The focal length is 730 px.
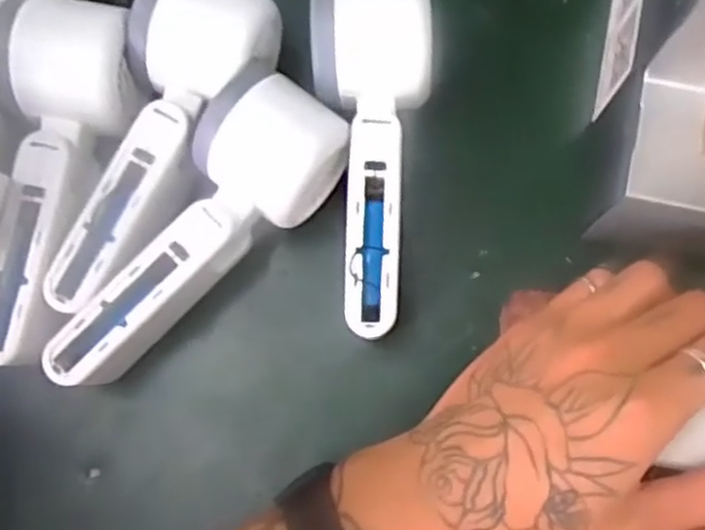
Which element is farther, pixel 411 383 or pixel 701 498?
pixel 411 383

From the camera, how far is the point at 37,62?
35.4 cm

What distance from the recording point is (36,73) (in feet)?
1.161

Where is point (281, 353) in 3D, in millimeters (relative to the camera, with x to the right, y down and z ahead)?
(-35, 45, 374)

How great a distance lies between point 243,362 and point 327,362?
0.042 meters

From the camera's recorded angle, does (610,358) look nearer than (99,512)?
Yes

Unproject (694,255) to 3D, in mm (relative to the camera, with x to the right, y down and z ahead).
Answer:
(159, -4, 326)

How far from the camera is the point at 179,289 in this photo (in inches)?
13.17

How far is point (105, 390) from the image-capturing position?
0.359 metres

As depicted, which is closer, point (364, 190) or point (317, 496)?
point (317, 496)

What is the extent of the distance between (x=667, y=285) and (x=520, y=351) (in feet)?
0.213

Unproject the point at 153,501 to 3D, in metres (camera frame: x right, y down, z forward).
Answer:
(-0.095, 0.114, 0.357)

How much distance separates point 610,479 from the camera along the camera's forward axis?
9.69 inches

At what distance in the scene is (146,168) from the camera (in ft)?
1.115

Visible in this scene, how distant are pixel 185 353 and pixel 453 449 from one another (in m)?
0.158

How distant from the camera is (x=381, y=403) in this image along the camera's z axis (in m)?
0.365

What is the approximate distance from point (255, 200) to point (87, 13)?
0.411 ft

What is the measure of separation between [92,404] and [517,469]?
0.207 meters

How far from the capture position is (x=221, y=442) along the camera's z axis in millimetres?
366

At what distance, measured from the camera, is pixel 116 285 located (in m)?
0.334

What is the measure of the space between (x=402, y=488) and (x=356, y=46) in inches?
7.68
